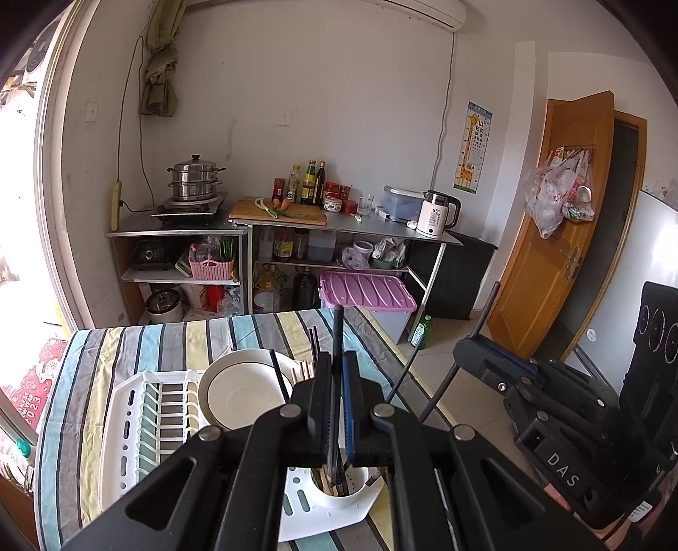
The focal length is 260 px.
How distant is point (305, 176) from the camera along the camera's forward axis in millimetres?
1375

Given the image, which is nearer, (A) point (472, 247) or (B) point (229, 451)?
(B) point (229, 451)

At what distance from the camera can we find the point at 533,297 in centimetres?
132.2

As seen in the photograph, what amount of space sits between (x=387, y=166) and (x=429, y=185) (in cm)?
33.5

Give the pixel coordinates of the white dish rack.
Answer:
[127,424]

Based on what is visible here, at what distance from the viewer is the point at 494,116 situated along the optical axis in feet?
4.353

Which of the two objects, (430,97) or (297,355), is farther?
(430,97)

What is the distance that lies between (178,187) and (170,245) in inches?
11.83

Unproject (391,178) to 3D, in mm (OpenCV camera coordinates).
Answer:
(353, -705, 1496)

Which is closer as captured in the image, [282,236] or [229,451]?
[229,451]

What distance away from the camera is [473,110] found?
1298 mm

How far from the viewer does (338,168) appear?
141.0cm

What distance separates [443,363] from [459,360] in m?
1.545

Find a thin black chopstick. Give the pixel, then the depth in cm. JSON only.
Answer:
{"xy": [338, 326], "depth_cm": 13.8}

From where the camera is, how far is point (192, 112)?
3.432 feet

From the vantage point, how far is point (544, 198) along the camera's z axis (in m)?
0.987

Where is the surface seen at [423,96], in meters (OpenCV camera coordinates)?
(0.556, -1.230, 1.229)

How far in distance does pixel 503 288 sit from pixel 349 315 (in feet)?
5.834

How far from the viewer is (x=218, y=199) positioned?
110.4 centimetres
